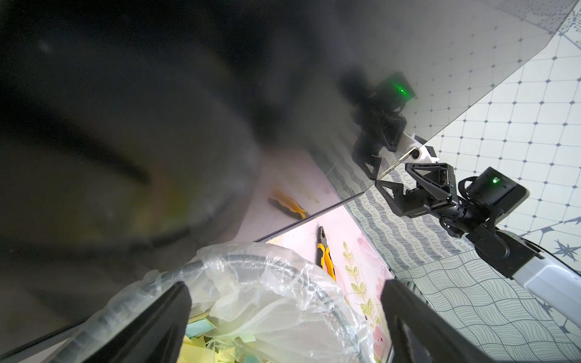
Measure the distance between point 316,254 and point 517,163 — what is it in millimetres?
527

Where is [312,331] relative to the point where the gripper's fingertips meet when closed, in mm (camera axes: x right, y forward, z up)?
(22, 85, -78)

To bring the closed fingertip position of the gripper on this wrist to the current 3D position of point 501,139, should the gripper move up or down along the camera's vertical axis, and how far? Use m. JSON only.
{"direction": "up", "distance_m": 0.134}

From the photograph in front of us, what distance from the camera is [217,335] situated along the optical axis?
230mm

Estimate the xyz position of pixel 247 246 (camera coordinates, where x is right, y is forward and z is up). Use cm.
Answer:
(-3.1, 16.3, -5.3)

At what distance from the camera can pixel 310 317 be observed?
0.178 metres

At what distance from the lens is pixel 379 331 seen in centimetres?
53.1

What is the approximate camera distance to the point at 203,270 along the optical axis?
138mm

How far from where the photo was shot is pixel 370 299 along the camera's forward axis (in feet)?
1.870

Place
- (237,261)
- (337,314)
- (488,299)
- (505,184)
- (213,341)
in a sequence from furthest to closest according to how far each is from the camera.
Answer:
(488,299) > (505,184) > (213,341) > (337,314) > (237,261)

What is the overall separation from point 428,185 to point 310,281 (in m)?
0.290

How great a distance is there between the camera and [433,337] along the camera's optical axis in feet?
0.212

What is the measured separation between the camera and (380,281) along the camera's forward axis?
63.4cm

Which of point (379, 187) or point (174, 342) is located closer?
point (174, 342)

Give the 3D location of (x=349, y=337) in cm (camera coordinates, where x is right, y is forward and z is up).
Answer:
(5.3, 16.9, -12.6)

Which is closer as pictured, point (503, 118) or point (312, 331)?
point (312, 331)

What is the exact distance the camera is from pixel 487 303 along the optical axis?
1.944 feet

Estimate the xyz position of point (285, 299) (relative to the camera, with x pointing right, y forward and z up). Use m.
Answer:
(-0.002, 0.179, -0.101)

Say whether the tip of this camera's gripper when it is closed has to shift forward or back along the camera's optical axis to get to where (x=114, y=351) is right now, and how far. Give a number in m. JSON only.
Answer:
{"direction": "back", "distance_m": 0.036}

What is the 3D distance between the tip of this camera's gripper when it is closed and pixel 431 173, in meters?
0.379

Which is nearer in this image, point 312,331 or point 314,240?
point 312,331

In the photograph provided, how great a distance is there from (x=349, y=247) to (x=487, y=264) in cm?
37.6

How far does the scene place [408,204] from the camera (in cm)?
42.4

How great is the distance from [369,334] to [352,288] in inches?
16.73

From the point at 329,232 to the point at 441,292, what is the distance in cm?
43.0

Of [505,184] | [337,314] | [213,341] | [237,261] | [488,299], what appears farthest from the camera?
[488,299]

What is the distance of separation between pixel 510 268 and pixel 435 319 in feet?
1.367
